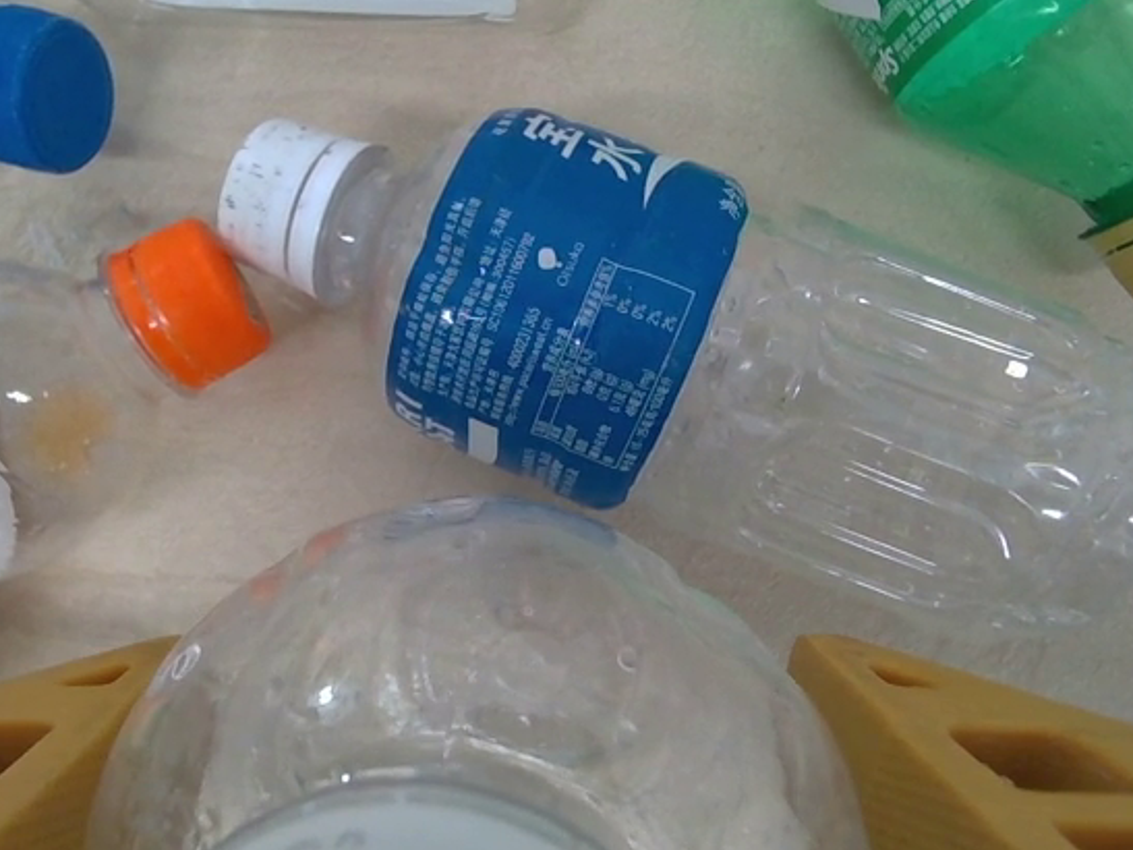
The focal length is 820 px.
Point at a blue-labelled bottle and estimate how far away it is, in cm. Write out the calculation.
Position in the image: (558, 301)
Edges: (642, 502), (747, 209)
Apparent size = √((747 − 642)² + (502 − 209)²) = 311 px
Actual size ≈ 5.0 cm
Depth = focal length × actual size / apparent size = 820 × 5.0 / 311 = 13.2 cm
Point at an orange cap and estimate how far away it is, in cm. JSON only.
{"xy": [187, 301], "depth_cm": 14.7}
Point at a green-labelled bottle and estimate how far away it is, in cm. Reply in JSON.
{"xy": [995, 13], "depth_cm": 14.5}
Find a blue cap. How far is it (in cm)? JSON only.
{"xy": [25, 86], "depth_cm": 15.7}
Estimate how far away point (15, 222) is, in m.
0.196
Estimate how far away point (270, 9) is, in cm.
19.8
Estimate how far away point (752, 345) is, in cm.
12.4
